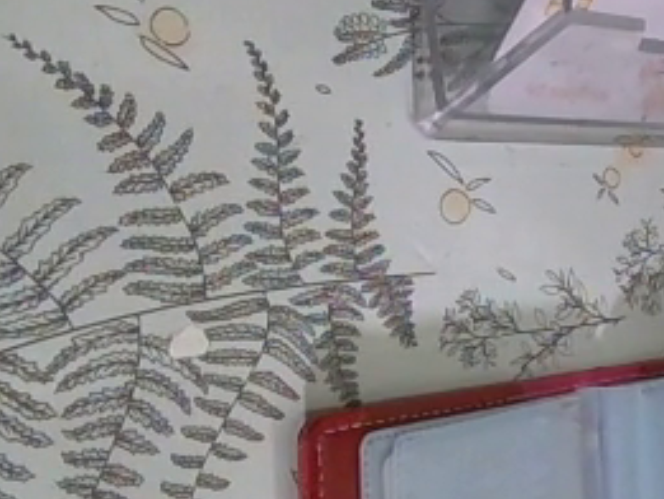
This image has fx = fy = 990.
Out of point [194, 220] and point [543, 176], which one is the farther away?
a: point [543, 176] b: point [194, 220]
a
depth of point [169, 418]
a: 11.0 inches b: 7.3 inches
b
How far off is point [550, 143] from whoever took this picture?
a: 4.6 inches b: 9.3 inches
b
